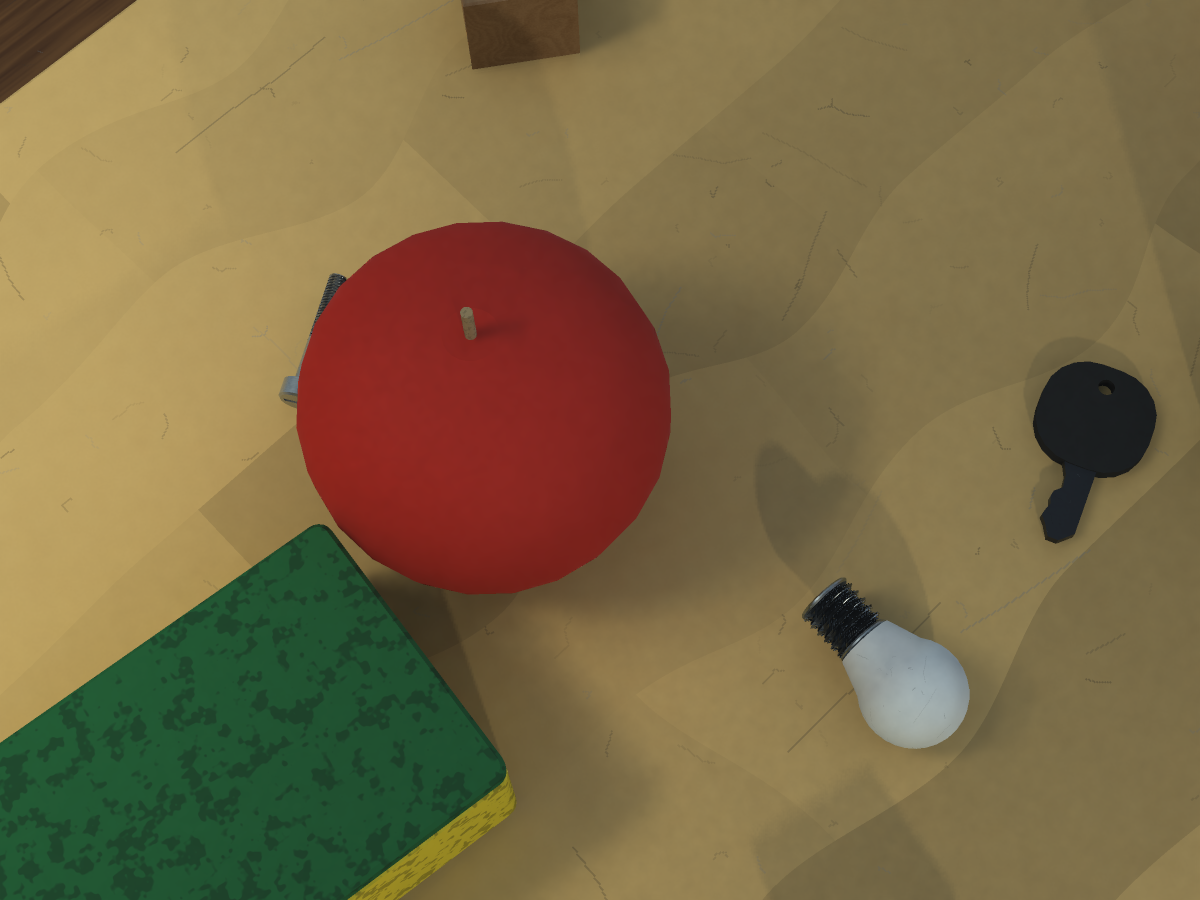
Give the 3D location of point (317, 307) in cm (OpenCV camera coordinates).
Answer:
(-7.1, -3.6, 45.8)

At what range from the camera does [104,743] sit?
14.84 inches

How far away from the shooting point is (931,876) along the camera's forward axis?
40.4 cm

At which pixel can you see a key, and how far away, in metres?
(1089, 435), 0.438 metres

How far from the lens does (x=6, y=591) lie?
1.418ft

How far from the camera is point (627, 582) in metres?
0.430

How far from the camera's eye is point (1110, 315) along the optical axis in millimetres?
454

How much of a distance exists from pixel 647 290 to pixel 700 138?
4.6 cm

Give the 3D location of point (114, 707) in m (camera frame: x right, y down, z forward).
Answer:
(-0.101, 0.054, 0.380)

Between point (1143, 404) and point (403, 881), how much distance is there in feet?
0.682

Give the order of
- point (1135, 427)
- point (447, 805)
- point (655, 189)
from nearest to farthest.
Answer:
1. point (447, 805)
2. point (1135, 427)
3. point (655, 189)

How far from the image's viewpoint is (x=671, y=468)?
17.35 inches

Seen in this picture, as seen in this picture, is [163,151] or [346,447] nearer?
[346,447]

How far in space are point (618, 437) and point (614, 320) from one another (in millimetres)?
25

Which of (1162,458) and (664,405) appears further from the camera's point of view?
(1162,458)

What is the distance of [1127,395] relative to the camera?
44.2 centimetres

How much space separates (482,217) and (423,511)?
119mm

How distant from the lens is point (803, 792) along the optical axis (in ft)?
1.349
